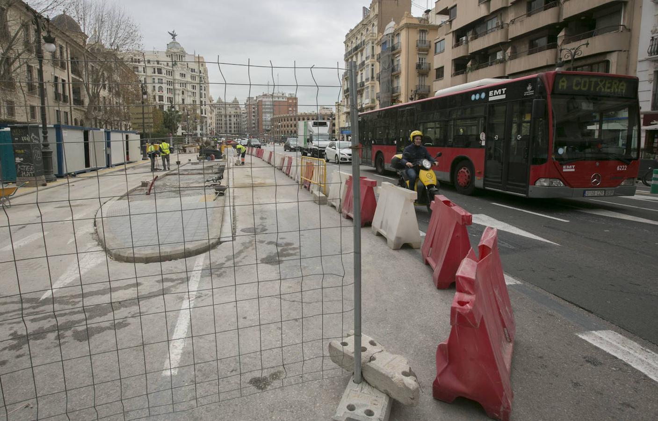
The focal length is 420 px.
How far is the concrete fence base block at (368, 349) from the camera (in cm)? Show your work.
Edges: (328, 349), (384, 349)
Physical size ≈ 39.1 cm
Size in the image = 384 − 328 = 56 px
Distance = focal length × physical size / size in the image = 420 × 39.1 / 56 = 293.2 cm
